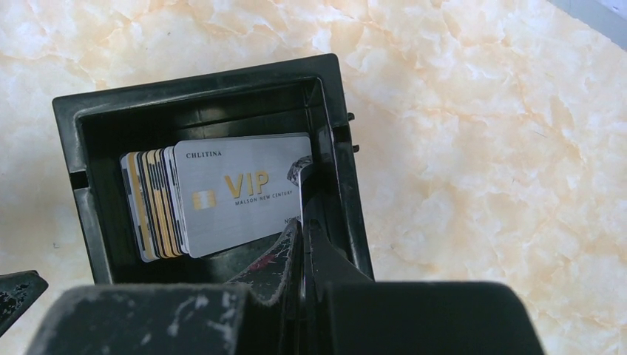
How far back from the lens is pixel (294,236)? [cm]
Around 11.7 centimetres
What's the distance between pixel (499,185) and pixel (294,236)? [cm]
Around 18.1 centimetres
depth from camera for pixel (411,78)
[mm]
Around 218 millimetres
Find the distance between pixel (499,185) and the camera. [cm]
Around 22.9 centimetres
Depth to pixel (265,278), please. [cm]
Around 7.9 centimetres
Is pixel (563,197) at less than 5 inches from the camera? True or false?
False
